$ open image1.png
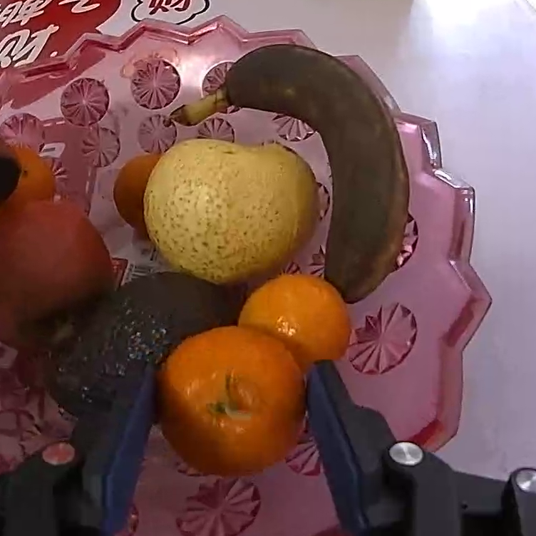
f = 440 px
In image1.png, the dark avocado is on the left.
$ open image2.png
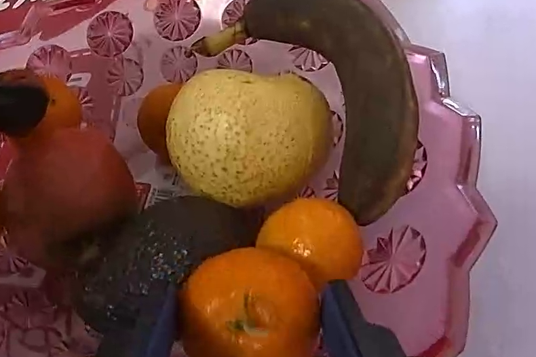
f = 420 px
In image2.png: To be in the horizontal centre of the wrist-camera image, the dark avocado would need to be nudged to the right.
